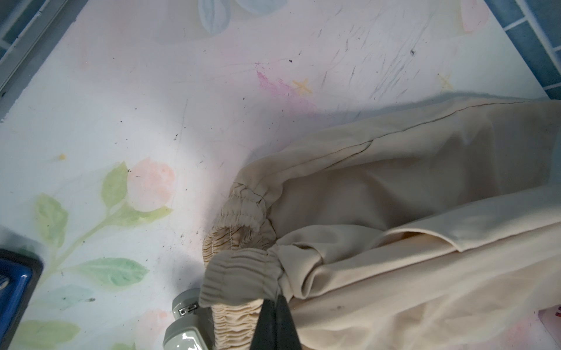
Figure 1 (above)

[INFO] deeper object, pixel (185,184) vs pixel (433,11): pixel (433,11)
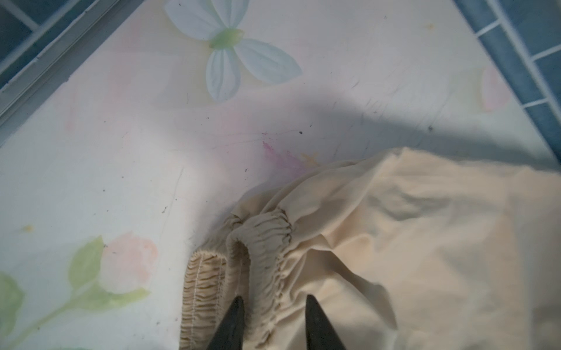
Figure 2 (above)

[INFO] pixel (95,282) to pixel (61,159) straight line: 9.2 centimetres
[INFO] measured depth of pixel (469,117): 24.2 centimetres
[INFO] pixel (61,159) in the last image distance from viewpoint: 14.7 centimetres
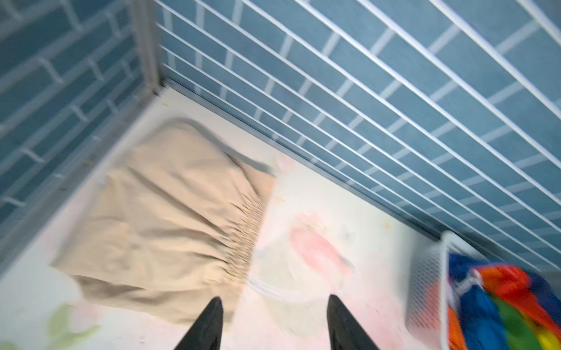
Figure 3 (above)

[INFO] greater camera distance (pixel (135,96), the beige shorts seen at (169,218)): pixel (135,96)
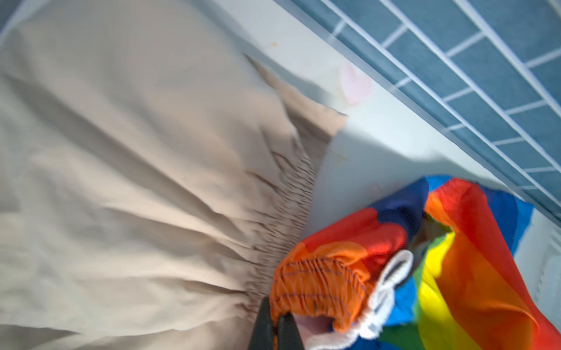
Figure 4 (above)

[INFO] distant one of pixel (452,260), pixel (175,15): pixel (452,260)
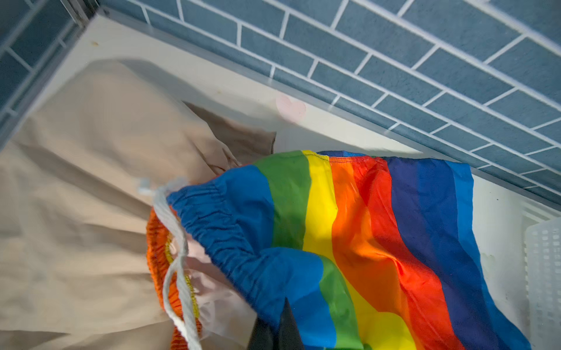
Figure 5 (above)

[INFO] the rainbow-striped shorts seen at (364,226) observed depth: 26.9 centimetres
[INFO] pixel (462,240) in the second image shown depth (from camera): 21.4 centimetres
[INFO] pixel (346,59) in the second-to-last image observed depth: 26.5 centimetres
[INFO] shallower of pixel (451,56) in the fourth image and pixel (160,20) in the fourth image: pixel (160,20) in the fourth image
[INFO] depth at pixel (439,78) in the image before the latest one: 25.2 centimetres
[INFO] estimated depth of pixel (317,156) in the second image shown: 19.5 centimetres
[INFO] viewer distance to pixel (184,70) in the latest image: 30.4 centimetres
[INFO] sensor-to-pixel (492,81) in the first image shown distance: 27.8 centimetres
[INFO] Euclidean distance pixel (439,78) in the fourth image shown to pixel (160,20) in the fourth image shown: 31.8 centimetres
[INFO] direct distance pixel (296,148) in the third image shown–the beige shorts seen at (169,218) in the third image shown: 32.0 centimetres
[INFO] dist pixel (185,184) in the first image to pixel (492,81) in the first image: 42.8 centimetres
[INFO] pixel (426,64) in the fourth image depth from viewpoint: 24.5 centimetres
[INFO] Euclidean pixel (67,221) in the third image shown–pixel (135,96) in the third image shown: 26.7 centimetres
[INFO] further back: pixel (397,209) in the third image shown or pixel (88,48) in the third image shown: pixel (397,209) in the third image shown
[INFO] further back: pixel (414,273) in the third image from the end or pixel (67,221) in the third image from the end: pixel (414,273) in the third image from the end
